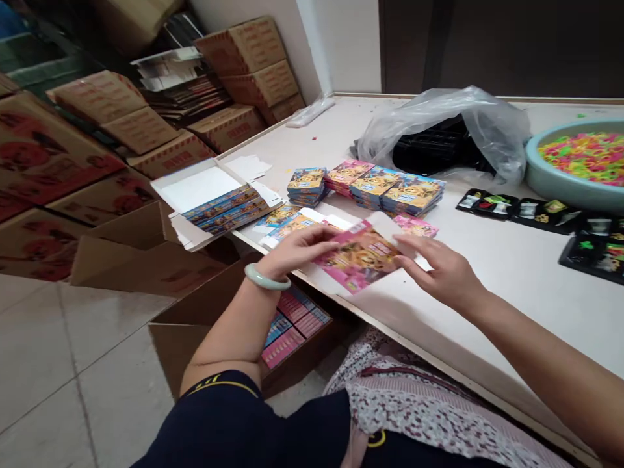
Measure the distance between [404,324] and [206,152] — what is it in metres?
1.54

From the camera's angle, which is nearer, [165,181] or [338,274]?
[338,274]

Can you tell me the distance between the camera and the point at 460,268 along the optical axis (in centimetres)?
21.1

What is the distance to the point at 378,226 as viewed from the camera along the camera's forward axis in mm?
291

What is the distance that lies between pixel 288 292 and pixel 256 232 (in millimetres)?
648

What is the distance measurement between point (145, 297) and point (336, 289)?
200.9cm

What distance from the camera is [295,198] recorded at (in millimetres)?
669

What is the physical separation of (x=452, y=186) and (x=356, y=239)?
45.7 centimetres

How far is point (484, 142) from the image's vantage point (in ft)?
1.38

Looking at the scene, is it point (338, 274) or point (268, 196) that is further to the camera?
point (268, 196)

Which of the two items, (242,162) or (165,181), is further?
(242,162)

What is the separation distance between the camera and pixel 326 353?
1.02 metres

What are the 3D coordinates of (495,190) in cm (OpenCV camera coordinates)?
(47.9, -15.0, 48.7)

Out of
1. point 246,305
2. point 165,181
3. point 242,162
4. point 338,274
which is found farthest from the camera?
point 242,162

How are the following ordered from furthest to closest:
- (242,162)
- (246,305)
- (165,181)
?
(242,162) → (165,181) → (246,305)

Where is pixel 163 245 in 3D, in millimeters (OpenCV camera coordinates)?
(-798, 85, 1228)

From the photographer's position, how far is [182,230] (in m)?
0.73

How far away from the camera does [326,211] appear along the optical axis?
60.5cm

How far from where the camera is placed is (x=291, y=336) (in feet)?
3.25

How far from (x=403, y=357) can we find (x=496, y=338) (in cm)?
25.3

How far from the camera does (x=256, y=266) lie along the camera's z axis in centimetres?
29.6

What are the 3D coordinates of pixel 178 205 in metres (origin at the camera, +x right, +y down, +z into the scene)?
(-0.390, -0.110, 0.658)

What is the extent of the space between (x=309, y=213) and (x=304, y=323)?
0.76 m
